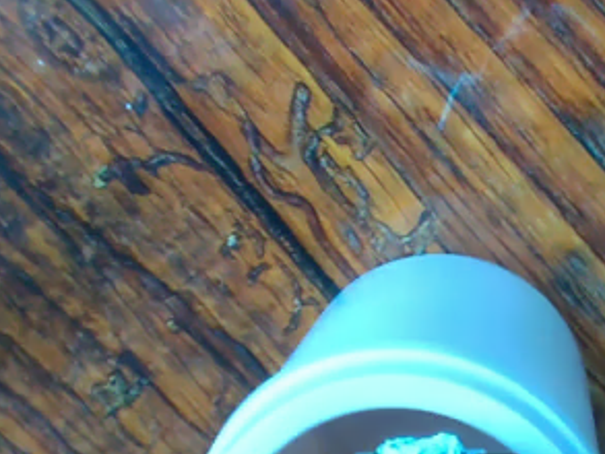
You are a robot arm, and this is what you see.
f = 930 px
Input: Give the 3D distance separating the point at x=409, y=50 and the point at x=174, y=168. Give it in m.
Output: 0.118 metres
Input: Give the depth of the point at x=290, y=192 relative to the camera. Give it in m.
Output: 0.416 metres
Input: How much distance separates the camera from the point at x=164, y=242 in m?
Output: 0.436 metres
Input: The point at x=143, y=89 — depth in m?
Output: 0.422 metres
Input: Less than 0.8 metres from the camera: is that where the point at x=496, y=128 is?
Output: yep
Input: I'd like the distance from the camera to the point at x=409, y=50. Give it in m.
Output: 0.389 metres
